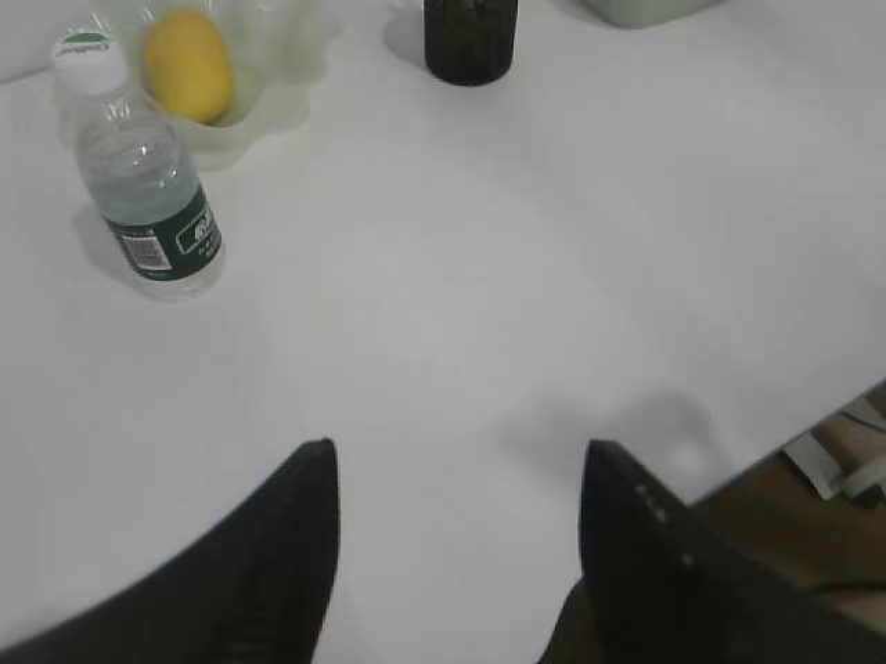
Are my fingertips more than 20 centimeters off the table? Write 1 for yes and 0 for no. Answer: 1
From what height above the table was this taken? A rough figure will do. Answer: 37 centimeters
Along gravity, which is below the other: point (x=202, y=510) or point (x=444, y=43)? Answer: point (x=202, y=510)
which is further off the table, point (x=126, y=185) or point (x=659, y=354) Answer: point (x=126, y=185)
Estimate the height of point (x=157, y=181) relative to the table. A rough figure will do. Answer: 10 centimeters
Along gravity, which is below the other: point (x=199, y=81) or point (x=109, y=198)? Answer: point (x=199, y=81)
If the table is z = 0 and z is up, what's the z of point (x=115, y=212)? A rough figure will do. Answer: 8 centimeters
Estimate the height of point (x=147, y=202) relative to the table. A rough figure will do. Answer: 9 centimeters
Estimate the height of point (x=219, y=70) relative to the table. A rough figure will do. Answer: 4 centimeters
